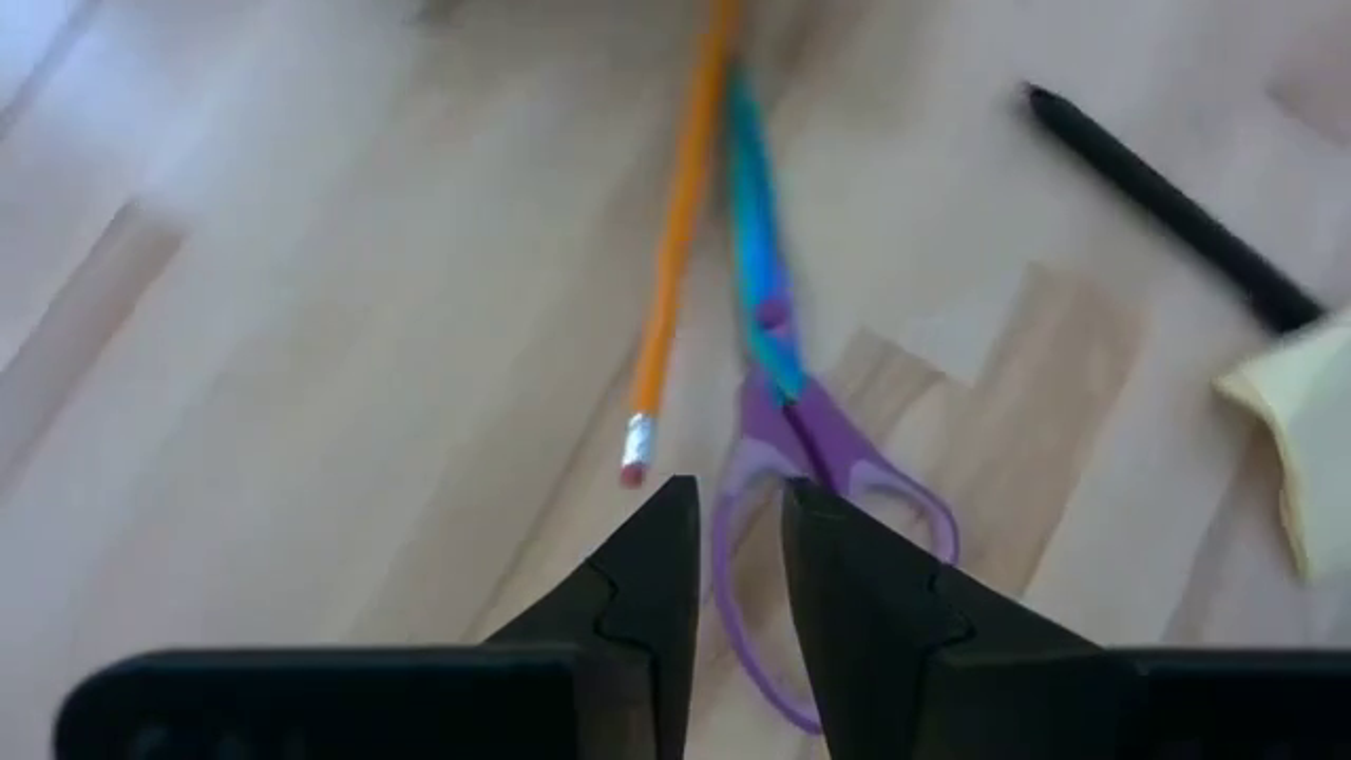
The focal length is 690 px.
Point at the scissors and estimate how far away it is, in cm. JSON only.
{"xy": [798, 442], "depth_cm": 20.5}
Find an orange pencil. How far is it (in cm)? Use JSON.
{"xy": [714, 43], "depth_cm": 22.5}
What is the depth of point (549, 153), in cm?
21.9
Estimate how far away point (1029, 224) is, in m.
0.22
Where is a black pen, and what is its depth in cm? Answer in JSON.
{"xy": [1282, 305], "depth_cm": 21.8}
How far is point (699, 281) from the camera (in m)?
0.22
